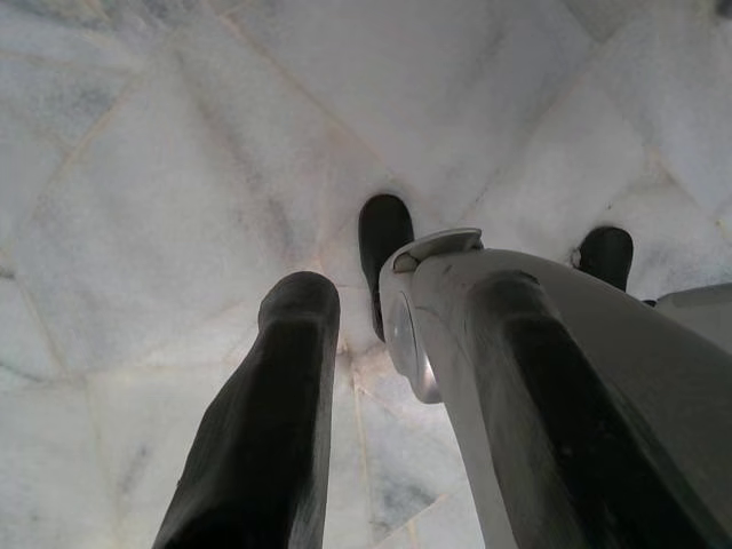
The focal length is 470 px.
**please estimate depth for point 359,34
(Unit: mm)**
545 mm.

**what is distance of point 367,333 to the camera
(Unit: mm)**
615 mm.

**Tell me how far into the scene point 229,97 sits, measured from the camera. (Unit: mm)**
553 mm.

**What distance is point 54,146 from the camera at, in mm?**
558 mm.

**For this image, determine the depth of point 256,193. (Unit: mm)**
576 mm.

